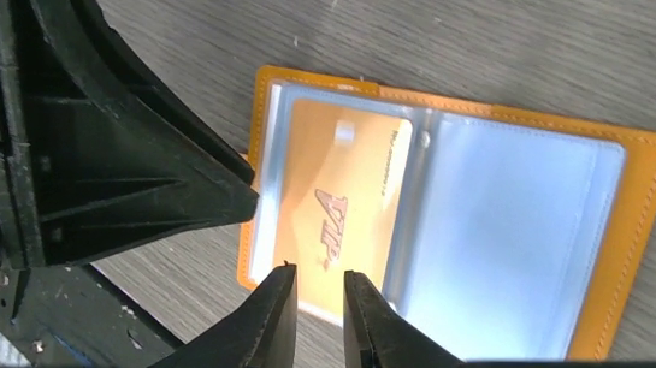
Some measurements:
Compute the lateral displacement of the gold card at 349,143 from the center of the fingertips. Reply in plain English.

For the fingers to line up with the gold card at 349,143, the hand should shift 1.2 centimetres right.

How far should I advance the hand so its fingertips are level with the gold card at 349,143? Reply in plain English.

Along the tool axis, the gold card at 349,143 sits beyond the tool tip by 7.1 centimetres.

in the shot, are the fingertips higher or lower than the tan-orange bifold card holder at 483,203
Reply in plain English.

The fingertips are lower in the shot.

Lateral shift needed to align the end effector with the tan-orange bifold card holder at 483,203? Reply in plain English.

The sideways correction needed to align the end effector with the tan-orange bifold card holder is 6.0 centimetres right.

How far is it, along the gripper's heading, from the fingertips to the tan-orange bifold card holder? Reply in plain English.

Depth-wise, along the approach, the tan-orange bifold card holder lies in front of the fingers by 4.2 centimetres.

